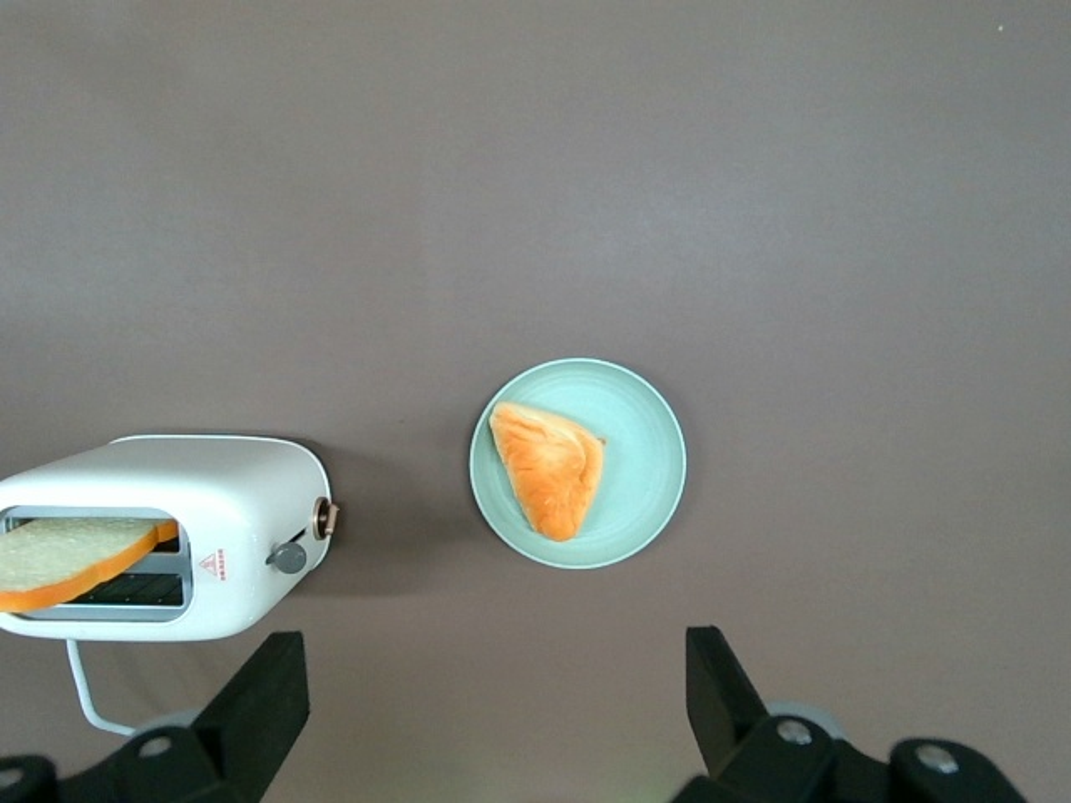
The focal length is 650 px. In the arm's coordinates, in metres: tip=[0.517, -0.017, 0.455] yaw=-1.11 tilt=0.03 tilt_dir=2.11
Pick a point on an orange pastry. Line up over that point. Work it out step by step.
Orange pastry: at (553, 459)
Going straight down, the gripper lands at: (550, 396)
Error right in the picture ≈ 0.003 m
Error up in the picture ≈ -0.053 m
Picture right, in the arm's axes = (cos(yaw), sin(yaw)) = (cos(-1.11), sin(-1.11)) = (0.445, -0.896)
Picture up, in the arm's axes = (-sin(yaw), cos(yaw)) = (0.896, 0.445)
Move = error right * picture right + error up * picture up = 0.003 * (0.445, -0.896) + (-0.053) * (0.896, 0.445) = (-0.046, -0.026) m
Target = tip + move = (0.517, -0.017) + (-0.046, -0.026) = (0.471, -0.043) m
Distance to move = sqrt((-0.046)^2 + (-0.026)^2) = 0.053 m
Lined up to begin with (within 0.02 m)? 0.053 >= 0.02, so no
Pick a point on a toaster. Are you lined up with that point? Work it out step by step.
Toaster: at (246, 501)
Going straight down, the gripper lands at: (550, 396)
Error right in the picture ≈ -0.223 m
Error up in the picture ≈ -0.058 m
Picture right, in the arm's axes = (cos(yaw), sin(yaw)) = (cos(-1.11), sin(-1.11)) = (0.445, -0.896)
Picture up, in the arm's axes = (-sin(yaw), cos(yaw)) = (0.896, 0.445)
Move = error right * picture right + error up * picture up = -0.223 * (0.445, -0.896) + (-0.058) * (0.896, 0.445) = (-0.151, 0.174) m
Target = tip + move = (0.517, -0.017) + (-0.151, 0.174) = (0.366, 0.157) m
Distance to move = sqrt((-0.151)^2 + 0.174^2) = 0.230 m
Lined up (within 0.02 m)? 0.230 >= 0.02, so no
